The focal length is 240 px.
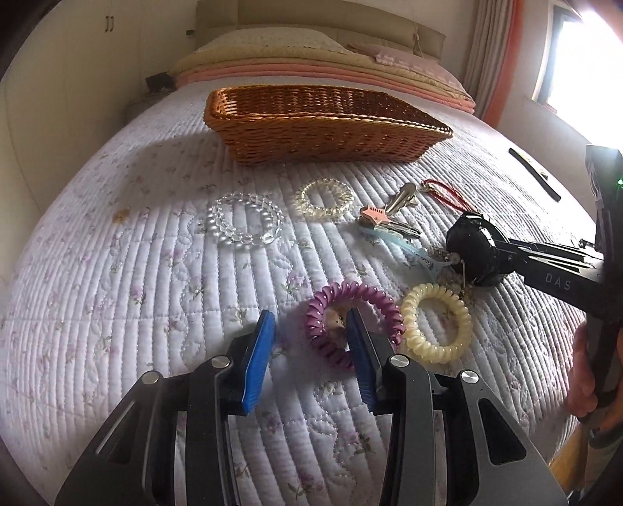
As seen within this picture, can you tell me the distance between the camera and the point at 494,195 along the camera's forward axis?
0.879 ft

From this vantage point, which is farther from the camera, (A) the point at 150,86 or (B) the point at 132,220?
(A) the point at 150,86

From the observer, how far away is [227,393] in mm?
62

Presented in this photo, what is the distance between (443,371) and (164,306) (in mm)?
167

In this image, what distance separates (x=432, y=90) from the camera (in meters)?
1.00

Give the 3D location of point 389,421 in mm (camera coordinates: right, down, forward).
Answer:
(38, 81, 94)

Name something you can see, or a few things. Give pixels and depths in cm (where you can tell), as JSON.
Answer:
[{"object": "long black strip", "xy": [534, 174]}, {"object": "cream spiral tie", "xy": [436, 323]}, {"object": "pale tie", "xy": [325, 199]}, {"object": "orange wicker basket", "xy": [327, 144], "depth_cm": 21.7}, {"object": "clear bead bracelet", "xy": [245, 224]}, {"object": "purple spiral hair tie", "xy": [374, 300]}]

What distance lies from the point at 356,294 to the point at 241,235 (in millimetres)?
89

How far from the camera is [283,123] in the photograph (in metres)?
0.17

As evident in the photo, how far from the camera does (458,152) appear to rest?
1.211 feet

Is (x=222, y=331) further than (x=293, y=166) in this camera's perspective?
No

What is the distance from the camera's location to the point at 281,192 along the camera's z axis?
20.2 cm

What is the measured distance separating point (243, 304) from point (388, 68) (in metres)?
1.34

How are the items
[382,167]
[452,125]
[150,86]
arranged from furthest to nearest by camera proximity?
[150,86], [452,125], [382,167]

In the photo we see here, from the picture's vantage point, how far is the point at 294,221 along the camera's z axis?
0.18 meters

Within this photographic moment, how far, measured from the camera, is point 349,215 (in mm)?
192

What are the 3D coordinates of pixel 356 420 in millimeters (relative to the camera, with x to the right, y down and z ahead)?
(21, 78, 94)

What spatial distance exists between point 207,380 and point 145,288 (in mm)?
99
